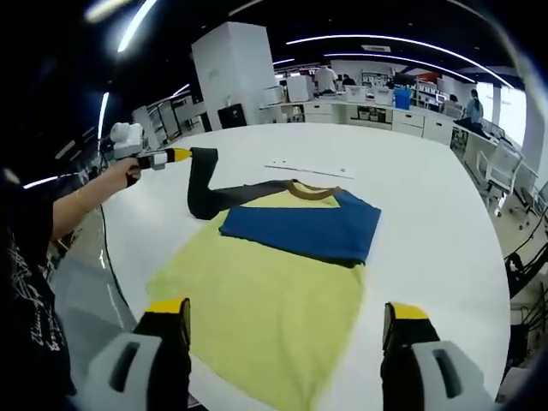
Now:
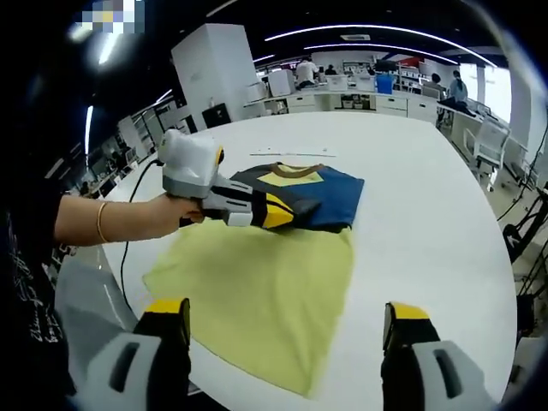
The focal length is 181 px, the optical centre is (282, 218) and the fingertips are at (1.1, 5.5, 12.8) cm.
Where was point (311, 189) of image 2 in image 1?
[326, 215]
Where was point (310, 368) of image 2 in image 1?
[309, 396]
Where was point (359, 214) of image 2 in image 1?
[372, 248]
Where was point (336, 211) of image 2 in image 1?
[351, 245]
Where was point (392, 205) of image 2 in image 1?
[405, 240]
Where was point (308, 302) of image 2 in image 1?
[313, 333]
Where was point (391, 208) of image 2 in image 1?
[404, 243]
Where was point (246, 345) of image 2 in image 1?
[247, 367]
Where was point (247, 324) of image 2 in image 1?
[249, 347]
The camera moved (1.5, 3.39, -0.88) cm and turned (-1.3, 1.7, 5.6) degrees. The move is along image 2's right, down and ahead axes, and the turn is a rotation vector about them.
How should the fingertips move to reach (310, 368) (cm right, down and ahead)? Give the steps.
Same point in image 1: (309, 396)
Lens distortion: too large to triangulate
Depth by eye ≈ 14.4 cm
Right of the camera ≈ 3.0 cm
Down from the camera ≈ 16.2 cm
Offset = (right, down, depth) - fingertips = (3.0, 16.2, 14.4) - (1.1, 5.5, 12.8) = (1.9, 10.7, 1.6) cm
Would the fingertips close on that exact spot? no
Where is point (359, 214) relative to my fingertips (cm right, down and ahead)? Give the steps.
Same point in image 1: (372, 248)
Lens distortion: too large to triangulate
Depth by eye ≈ 29.2 cm
Right of the camera ≈ 13.1 cm
Down from the camera ≈ -0.7 cm
Offset = (right, down, depth) - fingertips = (13.1, -0.7, 29.2) - (1.1, 5.5, 12.8) = (12.0, -6.2, 16.4) cm
Would the fingertips close on that exact spot? no
